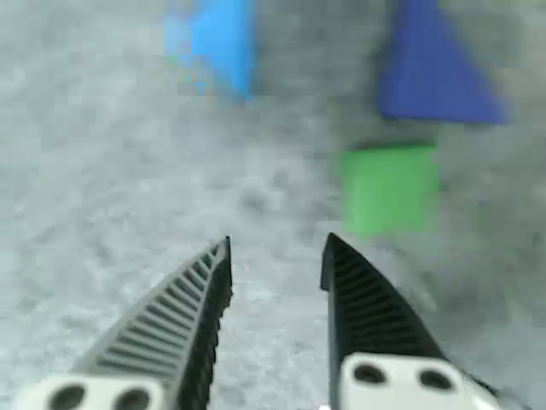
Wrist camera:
Q: From the camera, how far is the dark blue triangle at (432, 72)?
A: 5.4 inches
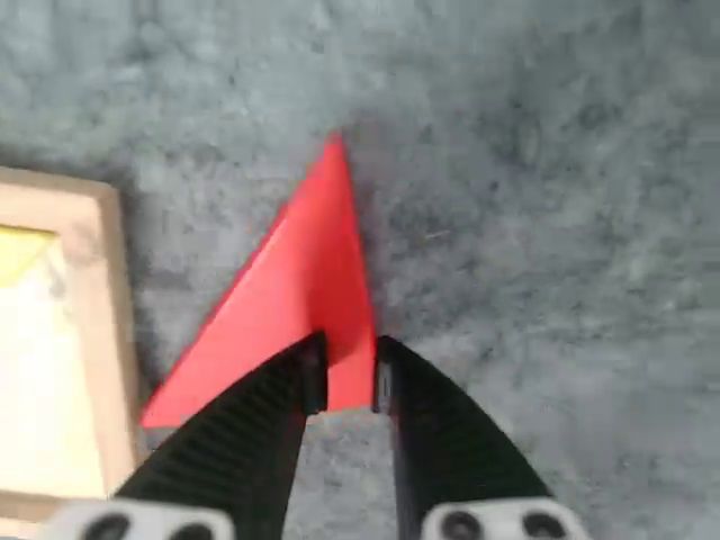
Q: From the camera, how far is the red triangle at (299, 304)?
A: 4.6 inches
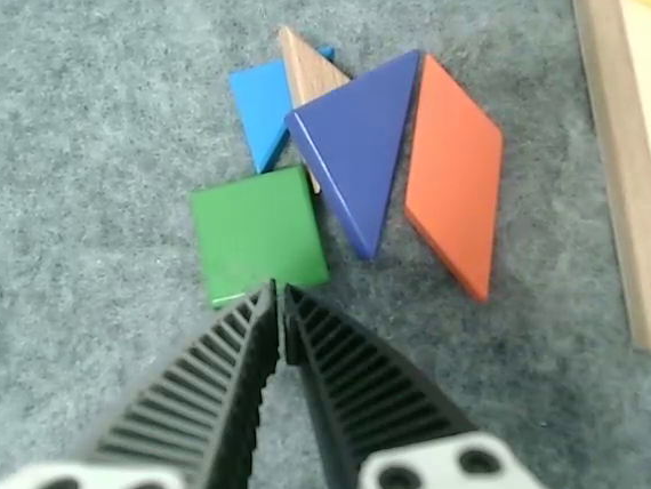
Q: From the camera, how far is the orange parallelogram at (456, 173)?
A: 5.7 inches
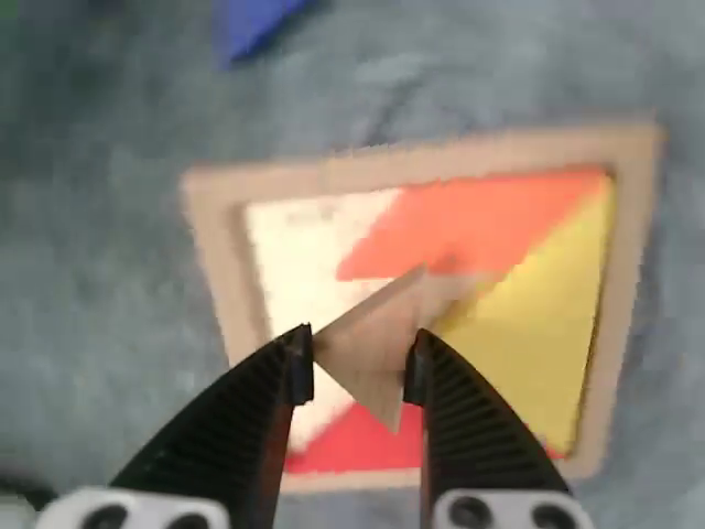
Q: From the camera, how far is the square wooden tray at (209, 252)?
A: 5.3 inches
